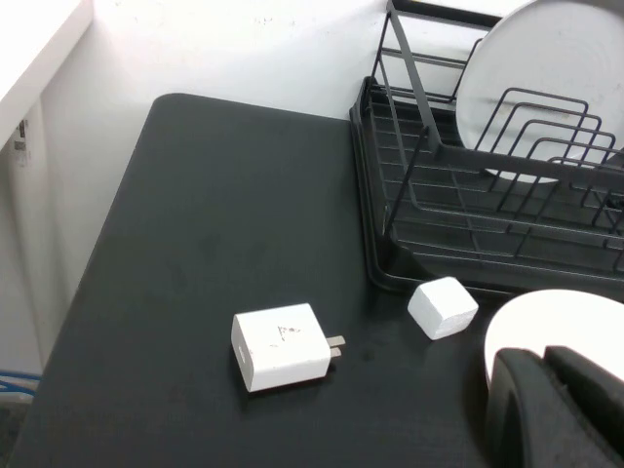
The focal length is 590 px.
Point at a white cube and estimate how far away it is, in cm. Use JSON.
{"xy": [443, 307], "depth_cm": 42.6}
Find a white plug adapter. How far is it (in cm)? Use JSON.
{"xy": [283, 348], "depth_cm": 36.7}
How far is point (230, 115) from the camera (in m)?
0.646
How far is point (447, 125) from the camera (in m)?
0.670
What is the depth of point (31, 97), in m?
0.523
